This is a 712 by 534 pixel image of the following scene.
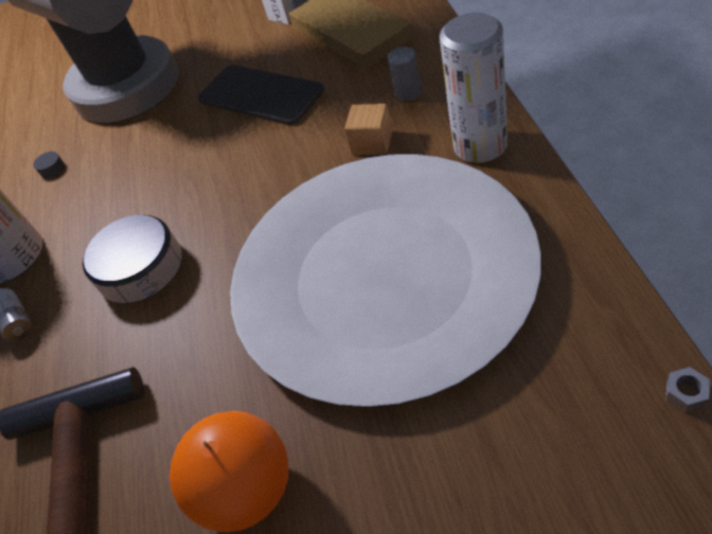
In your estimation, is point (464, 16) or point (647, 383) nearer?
point (647, 383)

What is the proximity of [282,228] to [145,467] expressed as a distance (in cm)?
23.8

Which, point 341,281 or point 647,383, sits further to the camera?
point 341,281

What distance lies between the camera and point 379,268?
587mm

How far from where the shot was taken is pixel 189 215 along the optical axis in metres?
0.686

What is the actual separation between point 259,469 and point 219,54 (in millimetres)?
596

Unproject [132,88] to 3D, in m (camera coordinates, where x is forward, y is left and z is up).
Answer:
(0.788, 0.258, 0.207)

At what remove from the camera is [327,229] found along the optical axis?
628mm

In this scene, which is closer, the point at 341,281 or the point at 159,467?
the point at 159,467

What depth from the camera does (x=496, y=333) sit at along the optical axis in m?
0.510

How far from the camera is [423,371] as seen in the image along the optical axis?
50.5 centimetres

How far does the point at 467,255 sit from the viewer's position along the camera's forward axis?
576 mm

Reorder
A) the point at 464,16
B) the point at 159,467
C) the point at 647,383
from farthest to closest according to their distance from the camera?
the point at 464,16, the point at 159,467, the point at 647,383

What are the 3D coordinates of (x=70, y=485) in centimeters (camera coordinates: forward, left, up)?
(49.8, 20.8, -16.0)

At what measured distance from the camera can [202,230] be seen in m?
0.669

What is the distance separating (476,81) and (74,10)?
1.410ft

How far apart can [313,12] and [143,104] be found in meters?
0.237

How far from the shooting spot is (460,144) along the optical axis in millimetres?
635

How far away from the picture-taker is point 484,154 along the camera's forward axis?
2.075 feet

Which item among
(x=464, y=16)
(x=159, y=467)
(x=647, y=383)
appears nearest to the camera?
(x=647, y=383)

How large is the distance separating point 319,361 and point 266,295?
88 millimetres

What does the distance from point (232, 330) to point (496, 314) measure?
0.227 meters

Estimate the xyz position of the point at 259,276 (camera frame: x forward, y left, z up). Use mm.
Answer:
(599, 86, -8)
